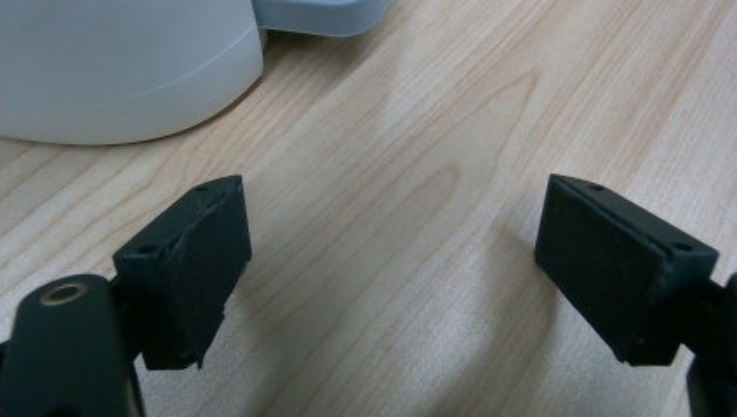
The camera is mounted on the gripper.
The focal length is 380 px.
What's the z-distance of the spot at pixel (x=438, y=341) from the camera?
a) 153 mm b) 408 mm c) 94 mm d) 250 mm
c
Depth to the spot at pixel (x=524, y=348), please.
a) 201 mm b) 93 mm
b
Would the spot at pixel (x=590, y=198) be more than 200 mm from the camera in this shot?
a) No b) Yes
a
